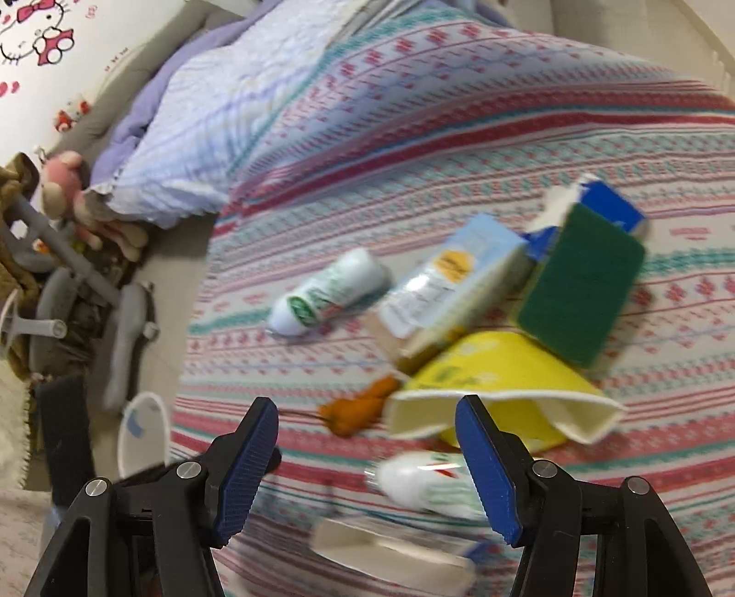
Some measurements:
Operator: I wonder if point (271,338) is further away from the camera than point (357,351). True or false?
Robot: true
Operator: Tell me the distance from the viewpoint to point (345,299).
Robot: 23.3 cm
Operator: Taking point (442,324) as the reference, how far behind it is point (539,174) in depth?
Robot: 4.4 cm
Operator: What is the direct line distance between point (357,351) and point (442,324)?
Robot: 8.7 cm
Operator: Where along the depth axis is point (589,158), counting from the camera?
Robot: 20.1 cm
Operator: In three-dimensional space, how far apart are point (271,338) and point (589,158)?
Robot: 34.2 cm
